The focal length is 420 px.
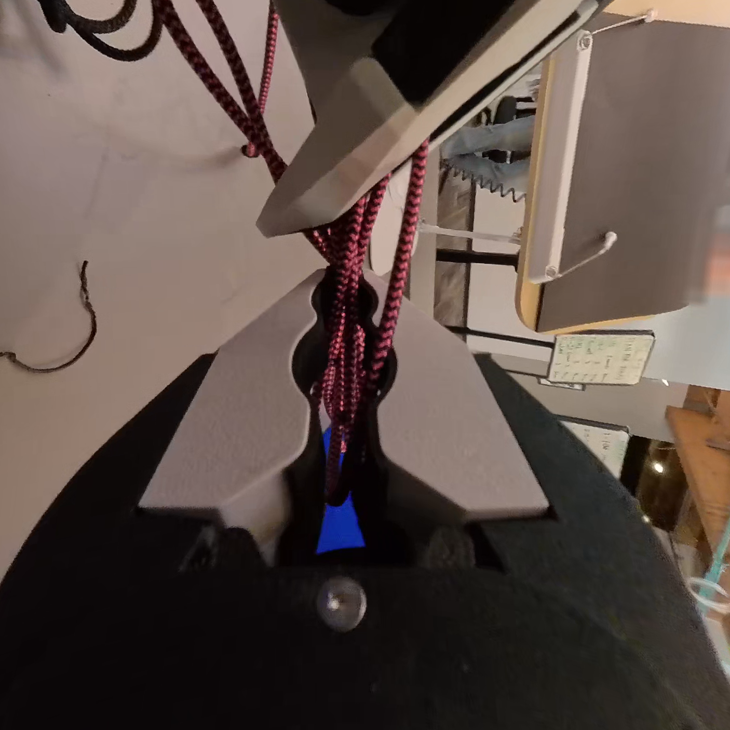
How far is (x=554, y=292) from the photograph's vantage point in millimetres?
433

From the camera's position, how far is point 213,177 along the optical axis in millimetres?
218

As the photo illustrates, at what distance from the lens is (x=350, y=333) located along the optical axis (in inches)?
4.64

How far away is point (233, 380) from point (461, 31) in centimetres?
7.5

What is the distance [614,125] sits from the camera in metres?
0.377

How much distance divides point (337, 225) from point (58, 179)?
118mm

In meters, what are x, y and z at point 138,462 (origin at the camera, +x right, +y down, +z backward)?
(-0.038, 0.016, -0.071)

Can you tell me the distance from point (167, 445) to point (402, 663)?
49 millimetres

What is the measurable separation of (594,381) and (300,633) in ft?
6.044

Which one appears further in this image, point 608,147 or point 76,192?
point 608,147

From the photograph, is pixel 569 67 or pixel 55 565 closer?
pixel 55 565

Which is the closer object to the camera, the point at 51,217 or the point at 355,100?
the point at 355,100

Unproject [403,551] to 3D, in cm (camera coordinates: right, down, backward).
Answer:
(0.8, 3.9, -9.6)

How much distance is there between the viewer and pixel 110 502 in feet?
0.214

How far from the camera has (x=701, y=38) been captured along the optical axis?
37.3 cm

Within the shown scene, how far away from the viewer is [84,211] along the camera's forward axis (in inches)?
6.28

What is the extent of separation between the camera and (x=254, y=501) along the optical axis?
6.8cm

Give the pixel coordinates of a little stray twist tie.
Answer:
[94, 328]
